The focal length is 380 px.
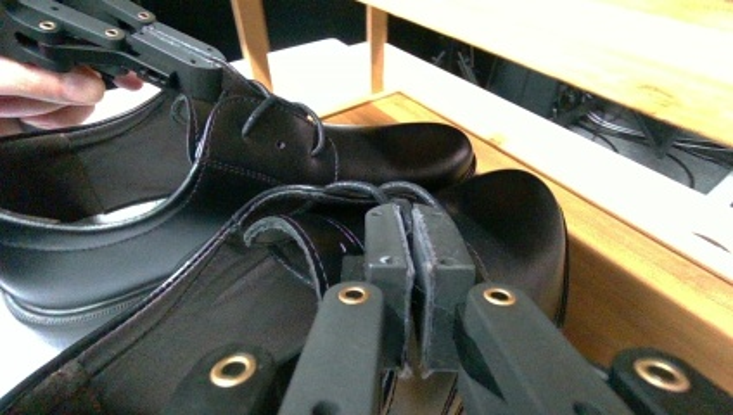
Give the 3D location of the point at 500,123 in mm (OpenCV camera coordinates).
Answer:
(145, -90, 405)

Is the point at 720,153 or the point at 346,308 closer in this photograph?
the point at 346,308

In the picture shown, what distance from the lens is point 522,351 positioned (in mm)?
54

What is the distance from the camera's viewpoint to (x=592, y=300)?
0.808 ft

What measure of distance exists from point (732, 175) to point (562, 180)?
1.827 metres

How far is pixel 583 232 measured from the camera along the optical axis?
0.952 ft

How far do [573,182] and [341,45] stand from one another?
0.390 meters

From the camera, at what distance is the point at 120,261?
0.146 metres

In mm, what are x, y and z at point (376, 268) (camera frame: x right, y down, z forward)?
(2, 12, 75)

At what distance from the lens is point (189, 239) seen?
14.5 cm

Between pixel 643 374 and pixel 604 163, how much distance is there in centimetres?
36.5

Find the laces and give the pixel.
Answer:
[358,189]

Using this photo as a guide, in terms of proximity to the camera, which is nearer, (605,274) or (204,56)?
(204,56)

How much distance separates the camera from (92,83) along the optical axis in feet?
0.603

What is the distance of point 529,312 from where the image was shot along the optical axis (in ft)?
0.210

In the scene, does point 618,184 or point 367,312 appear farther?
point 618,184

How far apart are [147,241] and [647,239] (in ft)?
1.089

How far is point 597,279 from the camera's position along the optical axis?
10.18 inches
